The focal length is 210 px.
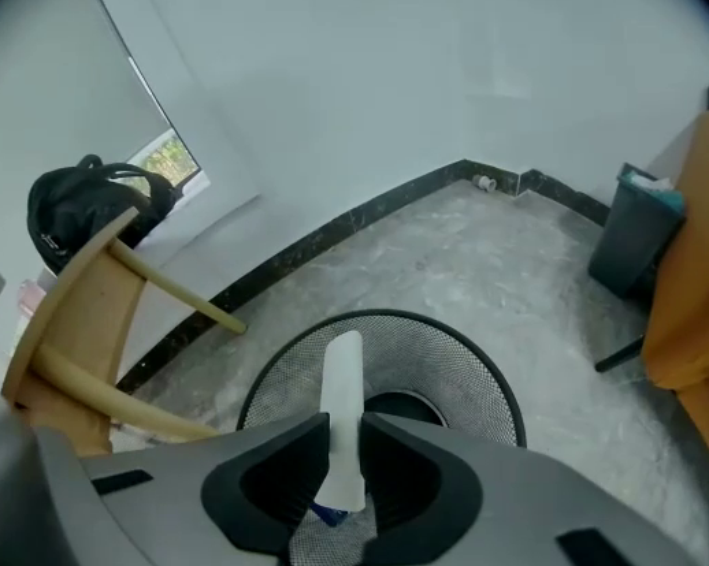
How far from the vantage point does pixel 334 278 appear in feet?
2.06

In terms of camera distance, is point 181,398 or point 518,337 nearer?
point 518,337

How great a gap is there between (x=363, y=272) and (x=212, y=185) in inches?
18.37

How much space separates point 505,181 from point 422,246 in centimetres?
50.2

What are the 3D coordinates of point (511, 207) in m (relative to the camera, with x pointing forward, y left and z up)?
(0.650, -0.573, 0.294)

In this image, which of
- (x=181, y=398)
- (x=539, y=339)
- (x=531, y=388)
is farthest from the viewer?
(x=181, y=398)

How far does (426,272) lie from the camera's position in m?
0.54

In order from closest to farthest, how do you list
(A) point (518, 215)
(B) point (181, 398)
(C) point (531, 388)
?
(C) point (531, 388)
(B) point (181, 398)
(A) point (518, 215)

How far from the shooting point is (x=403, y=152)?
66.0 cm

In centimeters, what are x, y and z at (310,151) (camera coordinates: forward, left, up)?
(51.9, 11.8, 36.4)

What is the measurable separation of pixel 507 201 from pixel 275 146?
80.4 centimetres

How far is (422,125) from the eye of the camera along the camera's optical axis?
0.62 metres

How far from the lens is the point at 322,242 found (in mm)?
711

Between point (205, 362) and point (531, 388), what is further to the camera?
point (205, 362)

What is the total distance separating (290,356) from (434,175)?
884 mm

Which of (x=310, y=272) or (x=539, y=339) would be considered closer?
(x=539, y=339)

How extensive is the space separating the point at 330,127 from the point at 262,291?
0.56 m

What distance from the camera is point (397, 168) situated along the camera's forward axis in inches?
27.15

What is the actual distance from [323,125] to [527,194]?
2.632 ft

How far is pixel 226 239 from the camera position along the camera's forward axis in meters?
0.53

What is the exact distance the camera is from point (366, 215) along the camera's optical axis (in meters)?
0.74

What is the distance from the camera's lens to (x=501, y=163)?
2.257 feet

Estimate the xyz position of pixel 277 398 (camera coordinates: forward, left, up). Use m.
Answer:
(0.170, 0.074, -0.109)
